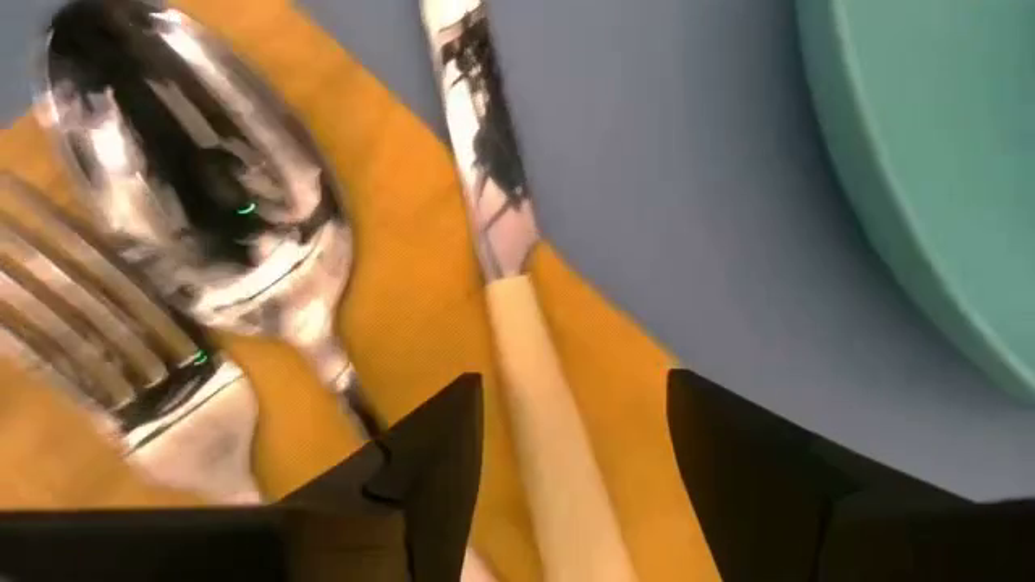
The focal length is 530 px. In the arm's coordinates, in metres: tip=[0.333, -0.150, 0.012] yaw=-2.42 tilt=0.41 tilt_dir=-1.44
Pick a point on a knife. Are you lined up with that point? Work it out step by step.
Knife: pixel (503, 277)
Spot straight below the gripper: (569, 387)
Gap right in the image ≈ -0.013 m
Gap up in the image ≈ 0.023 m
Image right, in the arm's axes = (cos(yaw), sin(yaw)) = (cos(-2.42), sin(-2.42)) = (-0.751, -0.661)
Image up, in the arm's axes = (-sin(yaw), cos(yaw)) = (0.661, -0.751)
Move = gap right × image right + gap up × image up = -0.013 × (-0.751, -0.661) + 0.023 × (0.661, -0.751) = (0.025, -0.009) m
New position = tip + move = (0.333, -0.150) + (0.025, -0.009) = (0.358, -0.159) m
Length of the move = √(0.025² + (-0.009)²) = 0.027 m
Lined up (within 0.02 m)? 0.027 ≥ 0.02, so no
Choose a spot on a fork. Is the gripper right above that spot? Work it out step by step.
Fork: pixel (97, 324)
Spot straight below the gripper: (569, 387)
Gap right in the image ≈ -0.086 m
Gap up in the image ≈ 0.014 m
Image right, in the arm's axes = (cos(yaw), sin(yaw)) = (cos(-2.42), sin(-2.42)) = (-0.751, -0.661)
Image up, in the arm's axes = (-sin(yaw), cos(yaw)) = (0.661, -0.751)
Move = gap right × image right + gap up × image up = -0.086 × (-0.751, -0.661) + 0.014 × (0.661, -0.751) = (0.074, 0.046) m
New position = tip + move = (0.333, -0.150) + (0.074, 0.046) = (0.407, -0.104) m
Length of the move = √(0.074² + 0.046²) = 0.087 m
Lined up (within 0.02 m)? 0.087 ≥ 0.02, so no
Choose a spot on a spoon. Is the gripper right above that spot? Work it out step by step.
Spoon: pixel (193, 178)
Spot straight below the gripper: (569, 387)
Gap right in the image ≈ -0.071 m
Gap up in the image ≈ 0.041 m
Image right, in the arm's axes = (cos(yaw), sin(yaw)) = (cos(-2.42), sin(-2.42)) = (-0.751, -0.661)
Image up, in the arm's axes = (-sin(yaw), cos(yaw)) = (0.661, -0.751)
Move = gap right × image right + gap up × image up = -0.071 × (-0.751, -0.661) + 0.041 × (0.661, -0.751) = (0.080, 0.016) m
New position = tip + move = (0.333, -0.150) + (0.080, 0.016) = (0.413, -0.134) m
Length of the move = √(0.080² + 0.016²) = 0.082 m
Lined up (within 0.02 m)? 0.082 ≥ 0.02, so no
